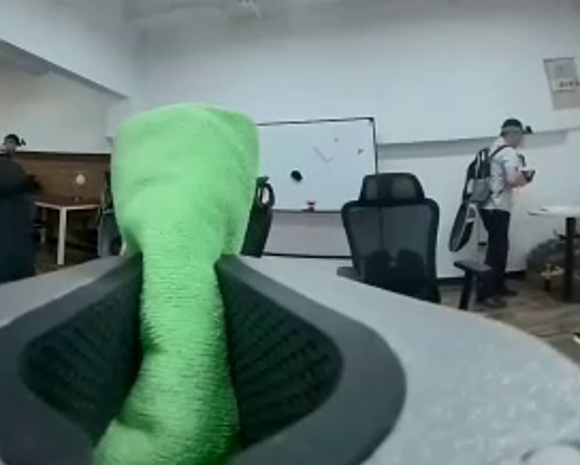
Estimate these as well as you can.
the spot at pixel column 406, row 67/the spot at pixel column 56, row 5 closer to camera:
The spot at pixel column 56, row 5.
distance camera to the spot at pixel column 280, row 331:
0.3 ft.
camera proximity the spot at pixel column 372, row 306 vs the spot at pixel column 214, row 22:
The spot at pixel column 372, row 306.
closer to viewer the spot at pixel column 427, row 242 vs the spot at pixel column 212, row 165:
The spot at pixel column 212, row 165.
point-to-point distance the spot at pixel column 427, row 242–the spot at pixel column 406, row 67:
7.2 ft.
